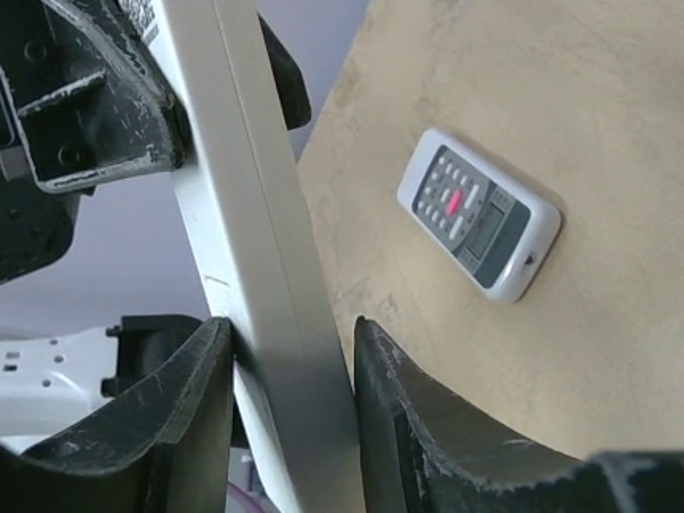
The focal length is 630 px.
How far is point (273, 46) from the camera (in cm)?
13.3
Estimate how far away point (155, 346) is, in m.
0.425
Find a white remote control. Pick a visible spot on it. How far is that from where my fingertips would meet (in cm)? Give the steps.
Where the fingertips would meet: at (296, 332), depth ≈ 14.9 cm
White remote control: at (493, 227), depth ≈ 31.5 cm
Forward = object depth - fingertip depth = 31.5 - 14.9 = 16.6 cm
Right of the fingertips ≈ 9.7 cm
Down from the fingertips ≈ -3.3 cm
Distance = √(forward² + right² + down²) = √(16.6² + 9.7² + (-3.3)²) = 19.5 cm
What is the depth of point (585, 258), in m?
0.278
